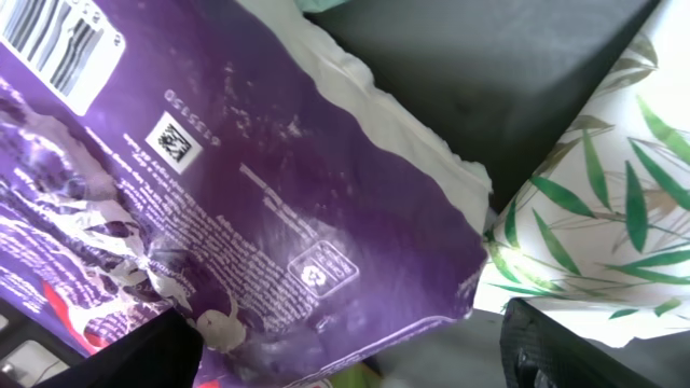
Q1. Need to align with the white leaf-printed pack at (x=604, y=216): what's my horizontal and vertical correction? Give it in inches. Roughly is fine.
A1. Right by 2 inches, then up by 1 inch

Q2. Is the tool tip left of the glossy purple foil snack packet at (x=270, y=194)? Reply YES or NO.
A2. NO

Q3. How big is the sideways gap from the hand to the striped barcode at (x=59, y=43), and which way? Give it in inches. Roughly is fine.
A3. Left by 2 inches

Q4. Relative to the claw's center line in the wrist camera, how far up or down is the striped barcode at (x=59, y=43)? Give it in inches. Roughly is fine.
A4. Up by 3 inches

